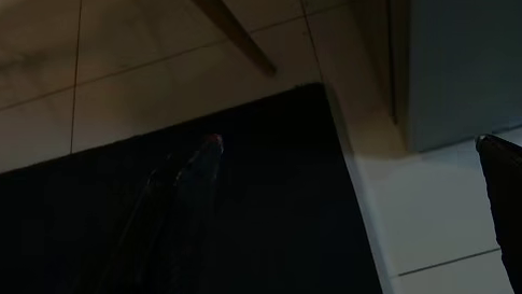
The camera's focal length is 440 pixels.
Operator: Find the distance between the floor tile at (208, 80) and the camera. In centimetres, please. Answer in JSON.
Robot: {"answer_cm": 88.0}
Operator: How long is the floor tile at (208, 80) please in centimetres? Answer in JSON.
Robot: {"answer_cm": 49.6}
